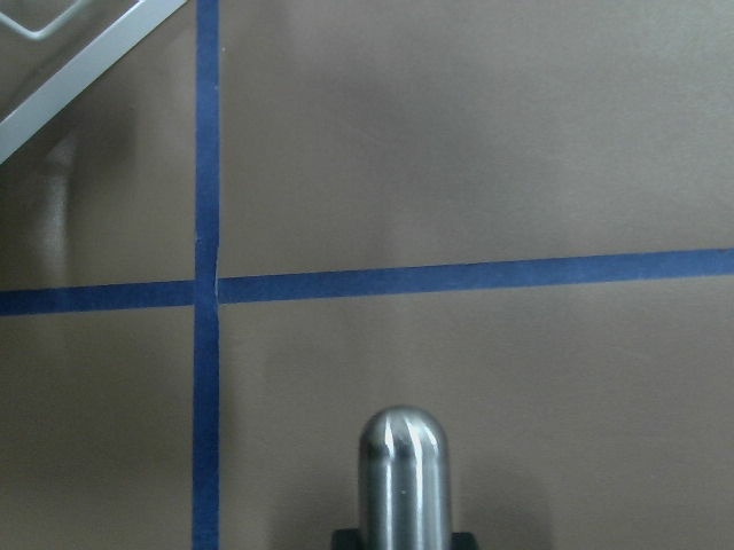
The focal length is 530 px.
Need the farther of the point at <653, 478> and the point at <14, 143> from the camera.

The point at <14, 143>

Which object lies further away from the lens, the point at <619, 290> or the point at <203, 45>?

The point at <203, 45>

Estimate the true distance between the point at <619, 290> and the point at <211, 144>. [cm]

16.3cm

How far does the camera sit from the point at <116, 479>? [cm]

19.1cm

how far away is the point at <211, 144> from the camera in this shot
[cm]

21.1cm

